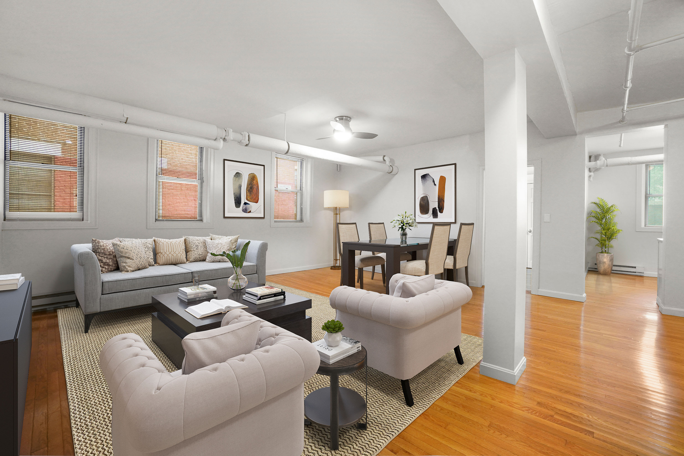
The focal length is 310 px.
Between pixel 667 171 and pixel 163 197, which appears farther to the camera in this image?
pixel 163 197

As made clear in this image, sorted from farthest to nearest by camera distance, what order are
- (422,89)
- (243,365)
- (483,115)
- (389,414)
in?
(483,115), (422,89), (389,414), (243,365)

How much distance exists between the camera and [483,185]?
5254 millimetres

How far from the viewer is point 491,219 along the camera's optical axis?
2270mm

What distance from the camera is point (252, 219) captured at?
19.2 feet

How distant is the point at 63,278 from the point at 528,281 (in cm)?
706

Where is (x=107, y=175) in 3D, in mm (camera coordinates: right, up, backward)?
(-3201, 710, -4207)

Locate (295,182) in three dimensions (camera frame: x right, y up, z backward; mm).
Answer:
(-1013, 993, -6770)

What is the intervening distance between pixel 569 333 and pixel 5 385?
4.04 metres

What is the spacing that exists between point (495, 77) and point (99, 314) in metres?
4.67

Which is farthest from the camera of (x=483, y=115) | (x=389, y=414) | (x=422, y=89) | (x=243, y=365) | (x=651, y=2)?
(x=483, y=115)

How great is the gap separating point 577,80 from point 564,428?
11.0 ft

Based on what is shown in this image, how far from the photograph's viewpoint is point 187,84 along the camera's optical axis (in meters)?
3.33

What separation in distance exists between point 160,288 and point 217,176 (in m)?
2.37

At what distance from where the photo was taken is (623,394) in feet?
6.59

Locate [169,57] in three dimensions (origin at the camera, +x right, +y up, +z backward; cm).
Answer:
(-155, 153, -277)

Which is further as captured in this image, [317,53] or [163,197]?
[163,197]

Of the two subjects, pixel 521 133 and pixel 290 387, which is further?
pixel 521 133

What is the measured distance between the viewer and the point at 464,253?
4.76 metres

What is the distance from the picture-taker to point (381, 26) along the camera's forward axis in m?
2.33

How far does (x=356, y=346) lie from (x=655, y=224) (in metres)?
7.89

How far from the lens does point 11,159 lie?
365 cm

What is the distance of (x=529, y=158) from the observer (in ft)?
15.8
